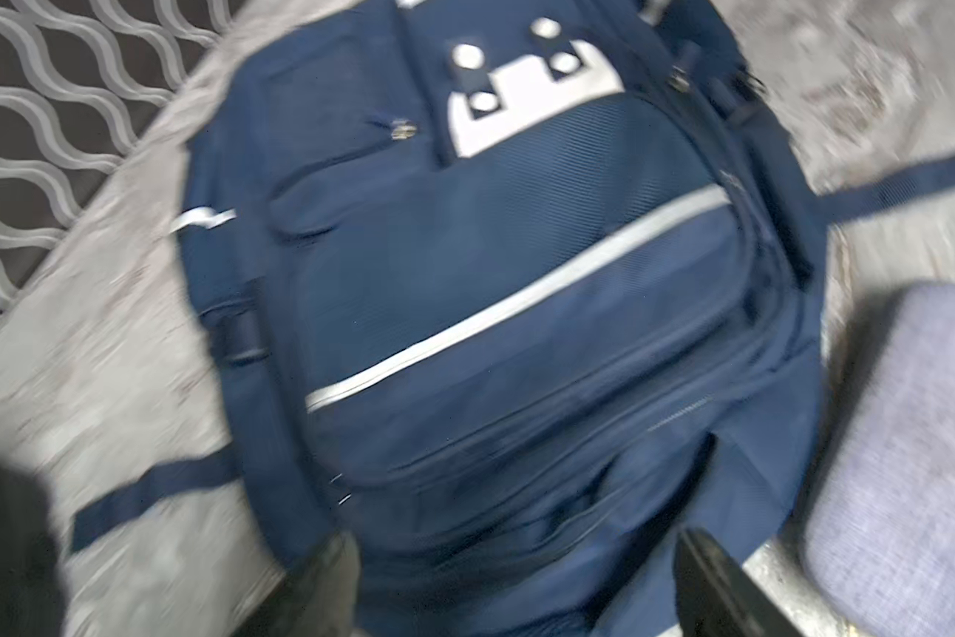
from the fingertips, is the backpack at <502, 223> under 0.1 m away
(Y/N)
N
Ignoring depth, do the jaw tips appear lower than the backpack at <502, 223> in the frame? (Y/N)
Y
